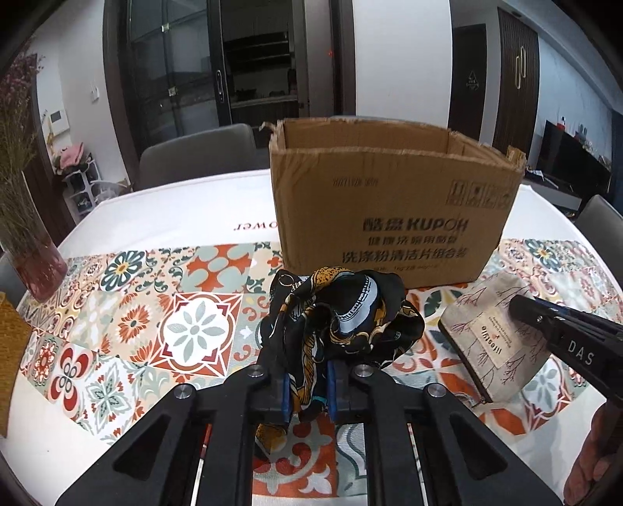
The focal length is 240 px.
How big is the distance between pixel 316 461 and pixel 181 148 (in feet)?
2.361

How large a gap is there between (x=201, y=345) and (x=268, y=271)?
4.61 inches

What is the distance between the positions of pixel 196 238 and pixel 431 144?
1.217 feet

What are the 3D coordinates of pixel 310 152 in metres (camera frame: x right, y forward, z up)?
(0.001, 0.144, 0.073)

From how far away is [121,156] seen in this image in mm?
1162

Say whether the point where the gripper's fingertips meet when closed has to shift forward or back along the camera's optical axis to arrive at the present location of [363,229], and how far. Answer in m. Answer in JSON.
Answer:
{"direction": "forward", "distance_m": 0.057}

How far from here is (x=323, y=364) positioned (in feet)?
0.289

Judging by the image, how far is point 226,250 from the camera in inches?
12.45

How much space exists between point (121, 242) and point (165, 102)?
4.444 feet

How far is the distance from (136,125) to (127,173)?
1.175 ft

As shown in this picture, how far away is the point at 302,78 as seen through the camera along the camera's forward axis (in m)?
1.169

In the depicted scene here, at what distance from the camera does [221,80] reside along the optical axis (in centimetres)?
101.4

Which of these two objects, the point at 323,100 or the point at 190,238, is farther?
the point at 323,100

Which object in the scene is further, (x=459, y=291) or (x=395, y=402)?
(x=459, y=291)

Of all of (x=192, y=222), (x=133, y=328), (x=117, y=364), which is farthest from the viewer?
(x=192, y=222)

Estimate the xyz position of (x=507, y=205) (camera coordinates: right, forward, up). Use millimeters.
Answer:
(192, 167, 57)

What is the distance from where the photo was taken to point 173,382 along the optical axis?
0.178 meters

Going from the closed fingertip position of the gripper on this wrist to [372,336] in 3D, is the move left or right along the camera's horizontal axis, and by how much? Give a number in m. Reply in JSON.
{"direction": "right", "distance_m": 0.026}

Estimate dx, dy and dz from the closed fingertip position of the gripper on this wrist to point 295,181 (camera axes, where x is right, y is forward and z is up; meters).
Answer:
(-0.009, 0.027, 0.092)

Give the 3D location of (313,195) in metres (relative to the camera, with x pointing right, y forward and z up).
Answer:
(0.003, 0.165, 0.049)

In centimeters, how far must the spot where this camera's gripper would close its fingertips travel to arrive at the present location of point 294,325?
4.2

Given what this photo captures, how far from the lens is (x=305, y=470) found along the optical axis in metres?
0.126

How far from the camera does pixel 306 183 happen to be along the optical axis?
158 millimetres

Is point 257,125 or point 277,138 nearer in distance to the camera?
point 277,138

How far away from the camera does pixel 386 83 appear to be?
0.977 m

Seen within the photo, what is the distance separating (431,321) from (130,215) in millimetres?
618

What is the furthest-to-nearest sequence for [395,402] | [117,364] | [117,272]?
[117,272]
[117,364]
[395,402]
